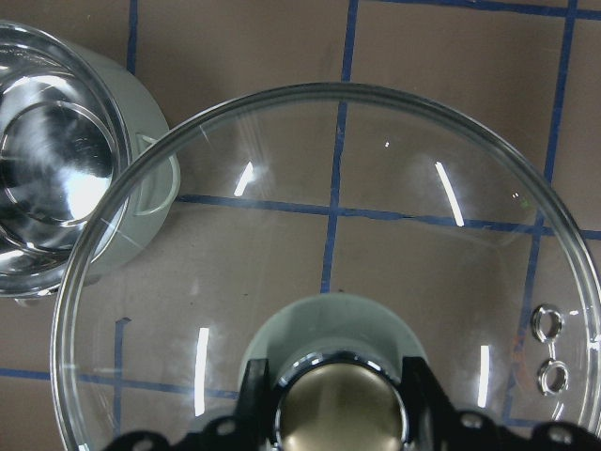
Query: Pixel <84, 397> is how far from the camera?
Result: 20.7 centimeters
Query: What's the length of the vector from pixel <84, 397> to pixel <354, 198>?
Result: 35.4 centimeters
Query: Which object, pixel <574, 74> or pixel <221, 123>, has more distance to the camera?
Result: pixel <574, 74>
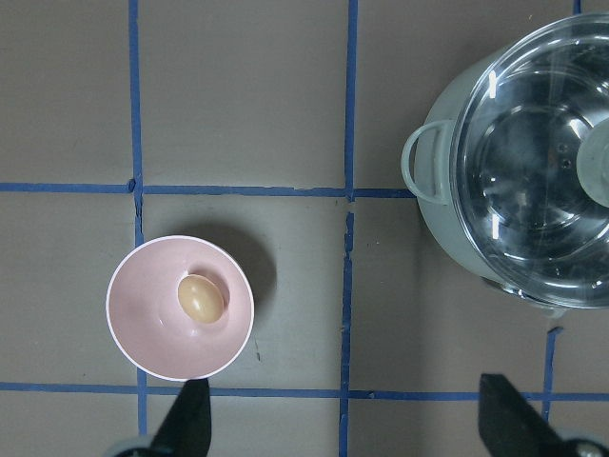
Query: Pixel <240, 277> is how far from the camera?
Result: 48.4 centimeters
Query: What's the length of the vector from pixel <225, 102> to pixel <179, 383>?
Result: 33.2 centimeters
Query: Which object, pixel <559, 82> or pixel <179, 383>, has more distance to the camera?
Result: pixel <179, 383>
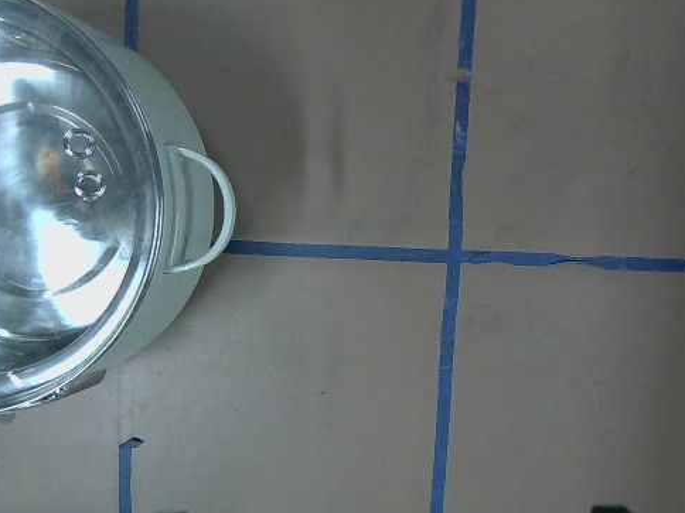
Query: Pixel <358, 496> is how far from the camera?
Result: 50.3 centimeters
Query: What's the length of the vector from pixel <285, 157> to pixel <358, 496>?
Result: 26.5 centimeters
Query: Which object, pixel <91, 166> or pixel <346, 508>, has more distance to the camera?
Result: pixel <346, 508>
